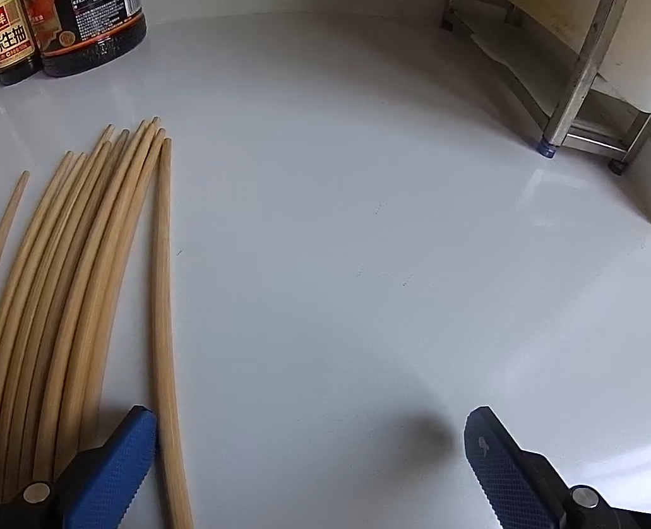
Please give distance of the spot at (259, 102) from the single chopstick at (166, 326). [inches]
approximately 5.8 inches

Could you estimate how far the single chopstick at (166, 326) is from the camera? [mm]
approximately 127 millimetres

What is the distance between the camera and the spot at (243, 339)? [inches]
approximately 5.0 inches

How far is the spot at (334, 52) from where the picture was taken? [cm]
approximately 26.4 centimetres

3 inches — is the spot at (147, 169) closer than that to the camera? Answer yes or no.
no

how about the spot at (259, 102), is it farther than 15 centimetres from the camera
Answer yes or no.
yes

